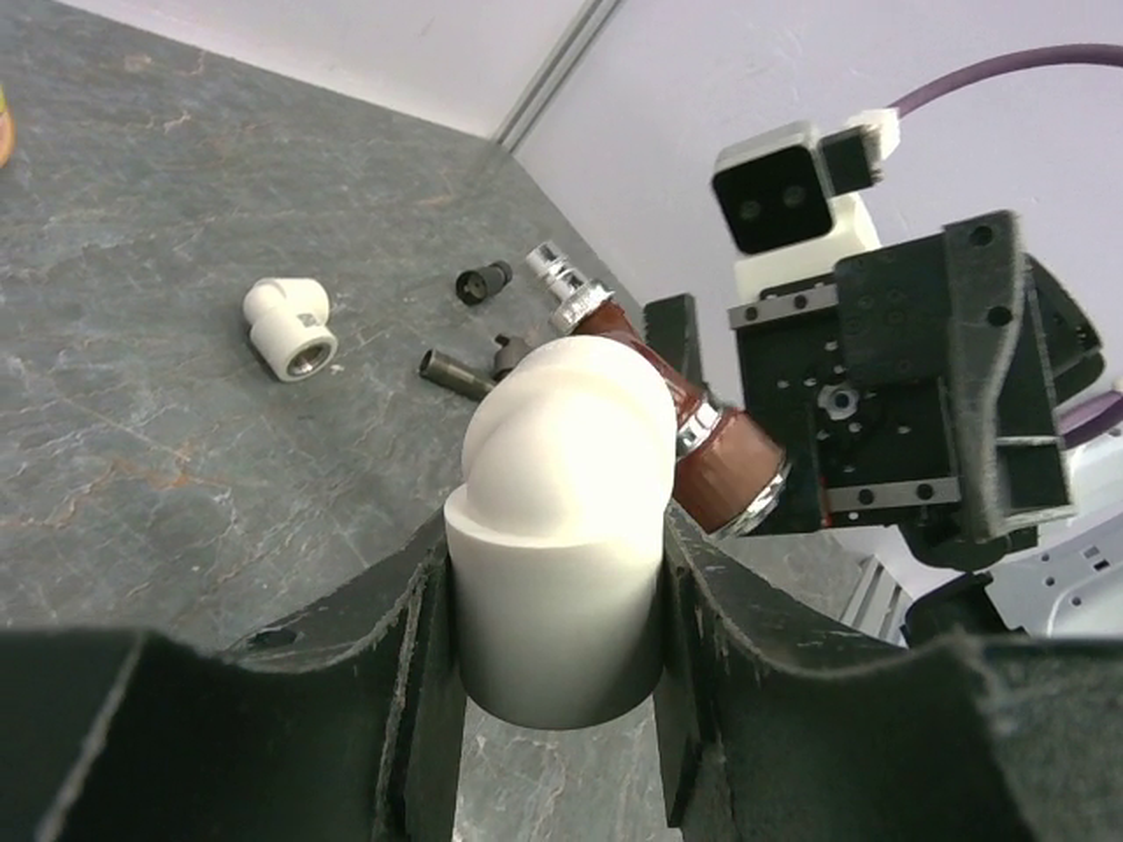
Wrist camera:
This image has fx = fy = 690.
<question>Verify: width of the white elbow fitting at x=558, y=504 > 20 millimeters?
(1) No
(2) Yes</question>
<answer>2</answer>
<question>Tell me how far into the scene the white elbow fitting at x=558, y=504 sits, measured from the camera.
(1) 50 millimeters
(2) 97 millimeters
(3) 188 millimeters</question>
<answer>2</answer>
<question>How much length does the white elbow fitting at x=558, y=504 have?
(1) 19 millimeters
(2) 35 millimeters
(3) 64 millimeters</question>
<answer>3</answer>
